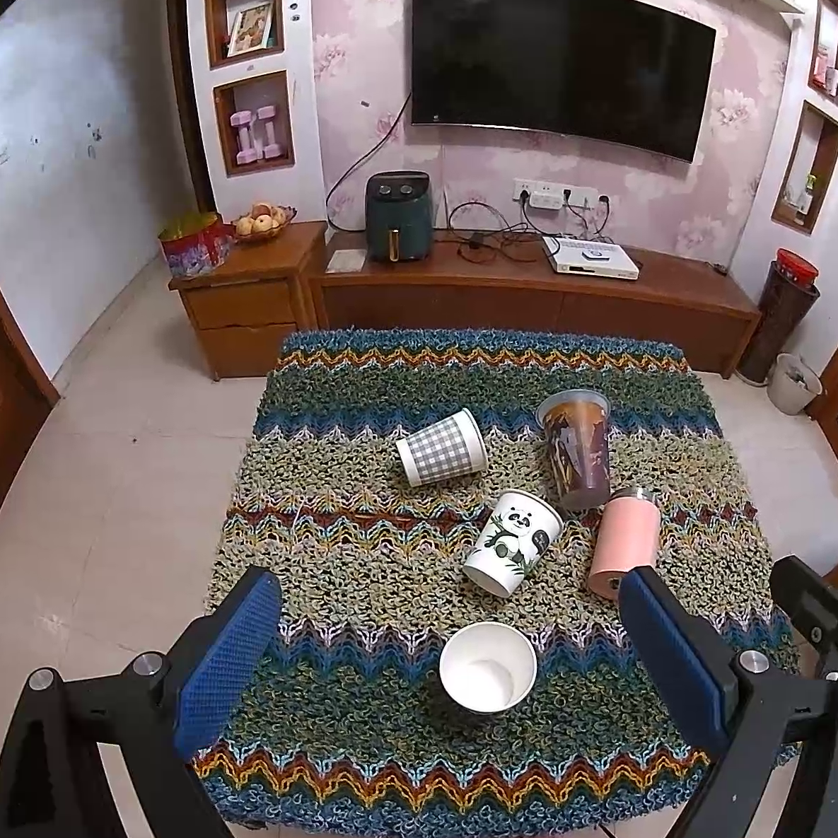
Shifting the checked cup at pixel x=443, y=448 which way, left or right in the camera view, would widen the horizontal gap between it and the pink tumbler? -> Left
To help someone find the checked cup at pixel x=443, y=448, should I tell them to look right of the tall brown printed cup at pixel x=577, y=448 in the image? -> No
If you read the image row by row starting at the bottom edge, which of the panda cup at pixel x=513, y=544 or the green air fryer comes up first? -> The panda cup
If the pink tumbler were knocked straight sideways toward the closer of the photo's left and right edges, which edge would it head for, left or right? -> Right
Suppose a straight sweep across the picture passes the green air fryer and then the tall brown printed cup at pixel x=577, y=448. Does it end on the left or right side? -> Right
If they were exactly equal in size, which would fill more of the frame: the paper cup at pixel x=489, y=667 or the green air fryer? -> The paper cup
